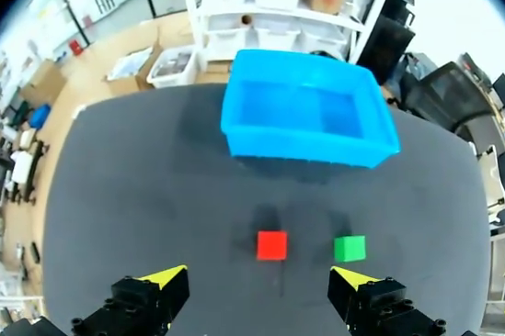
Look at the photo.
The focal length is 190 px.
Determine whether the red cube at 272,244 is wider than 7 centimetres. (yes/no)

no

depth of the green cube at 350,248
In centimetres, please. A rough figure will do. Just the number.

21

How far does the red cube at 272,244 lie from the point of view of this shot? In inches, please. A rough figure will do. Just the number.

8

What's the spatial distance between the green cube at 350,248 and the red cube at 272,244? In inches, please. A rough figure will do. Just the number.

4

